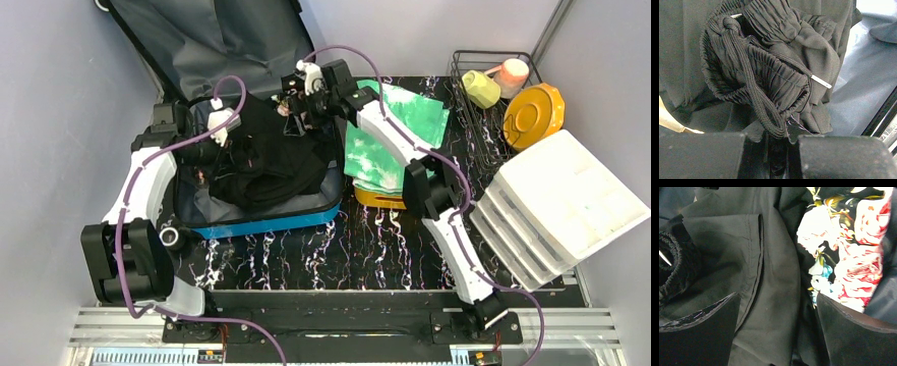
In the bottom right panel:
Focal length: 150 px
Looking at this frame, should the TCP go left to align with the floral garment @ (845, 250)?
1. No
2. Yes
1. No
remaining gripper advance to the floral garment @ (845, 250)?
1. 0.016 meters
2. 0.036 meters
2. 0.036 meters
